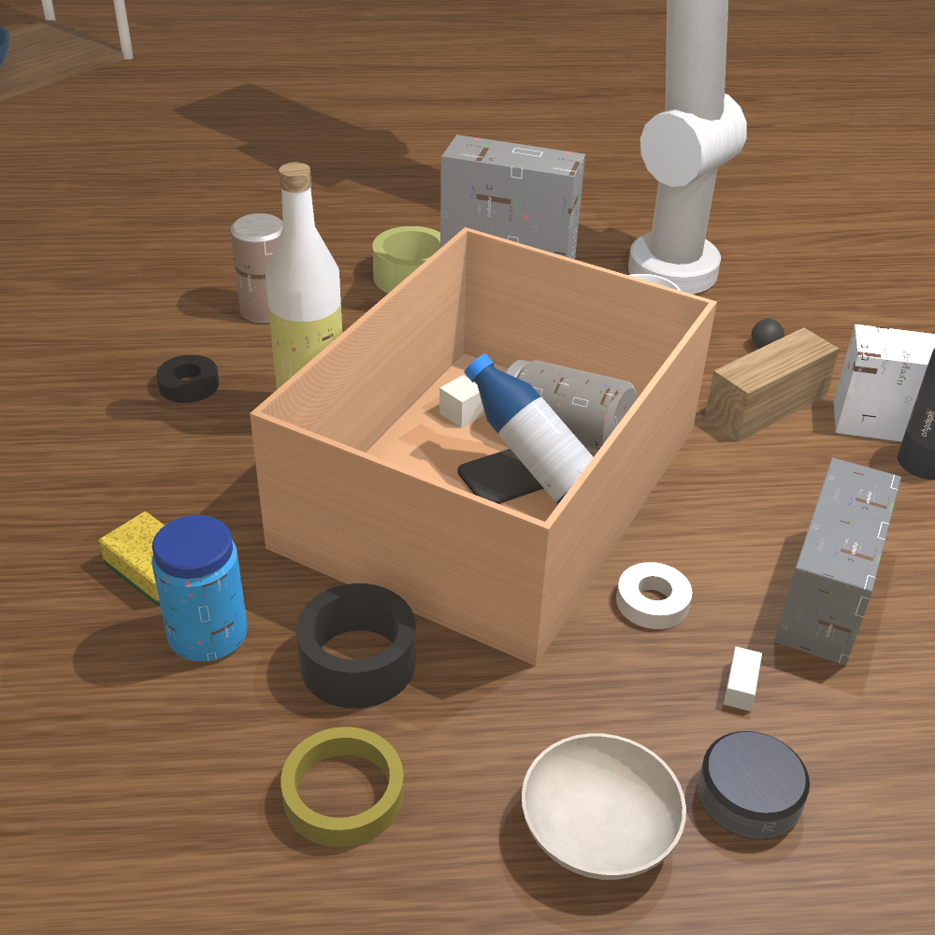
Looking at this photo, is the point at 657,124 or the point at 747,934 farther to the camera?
the point at 657,124

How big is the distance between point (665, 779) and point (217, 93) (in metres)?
1.503

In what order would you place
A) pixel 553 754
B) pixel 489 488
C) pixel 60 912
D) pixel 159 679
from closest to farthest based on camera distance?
pixel 60 912, pixel 553 754, pixel 159 679, pixel 489 488

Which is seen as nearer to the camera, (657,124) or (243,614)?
(243,614)

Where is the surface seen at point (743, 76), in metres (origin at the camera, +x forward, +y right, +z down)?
(2.130, 0.496, -0.703)

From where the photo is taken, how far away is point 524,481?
1249 millimetres

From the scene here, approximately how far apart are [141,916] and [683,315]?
77.9 cm

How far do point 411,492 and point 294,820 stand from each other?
0.285 m

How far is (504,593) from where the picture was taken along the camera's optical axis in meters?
1.037

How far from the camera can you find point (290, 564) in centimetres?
116.4

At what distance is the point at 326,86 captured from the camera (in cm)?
204.8

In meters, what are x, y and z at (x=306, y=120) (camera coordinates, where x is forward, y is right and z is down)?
(1.943, -0.264, -0.569)

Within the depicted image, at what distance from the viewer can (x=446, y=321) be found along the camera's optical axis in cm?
136.5

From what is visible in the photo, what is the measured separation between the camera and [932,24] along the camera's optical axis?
235.4 cm

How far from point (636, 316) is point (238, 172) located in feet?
2.582

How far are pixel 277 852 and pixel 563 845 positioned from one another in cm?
22.3

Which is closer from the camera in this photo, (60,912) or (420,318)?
(60,912)

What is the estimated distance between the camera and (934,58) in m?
2.218

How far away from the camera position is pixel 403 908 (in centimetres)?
89.1

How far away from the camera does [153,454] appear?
128.5cm

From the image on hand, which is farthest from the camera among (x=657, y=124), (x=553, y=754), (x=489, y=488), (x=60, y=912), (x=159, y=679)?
(x=657, y=124)

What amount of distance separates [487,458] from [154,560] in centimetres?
40.3

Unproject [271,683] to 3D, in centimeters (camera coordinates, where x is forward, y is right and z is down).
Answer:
(105.0, -17.3, 19.2)
